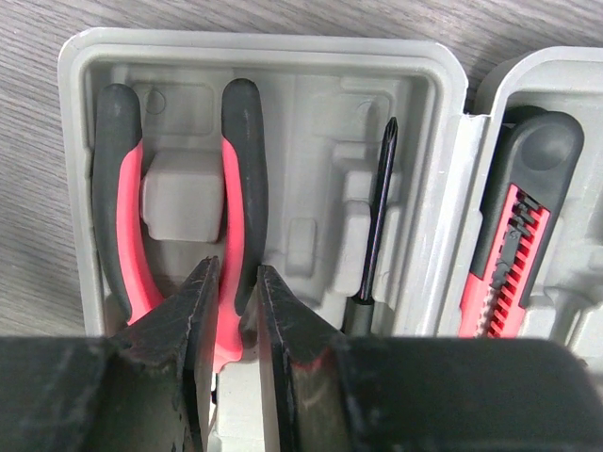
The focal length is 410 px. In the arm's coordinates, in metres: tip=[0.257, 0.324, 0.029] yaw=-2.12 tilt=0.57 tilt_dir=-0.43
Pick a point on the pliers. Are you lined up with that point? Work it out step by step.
Pliers: at (119, 129)
Spot straight below the gripper: (237, 273)
Offset right in the picture ≈ -0.035 m
Offset up in the picture ≈ 0.052 m
Picture right, in the arm's axes = (cos(yaw), sin(yaw)) = (cos(-2.12), sin(-2.12)) = (-0.522, -0.853)
Picture up, in the arm's axes = (-sin(yaw), cos(yaw)) = (0.853, -0.522)
Move = offset right · picture right + offset up · picture up = -0.035 · (-0.522, -0.853) + 0.052 · (0.853, -0.522) = (0.063, 0.003) m
New position = tip + move = (0.257, 0.324) + (0.063, 0.003) = (0.320, 0.327) m
Distance to move = √(0.063² + 0.003²) = 0.063 m
Lined up (within 0.02 m)? 0.063 ≥ 0.02, so no
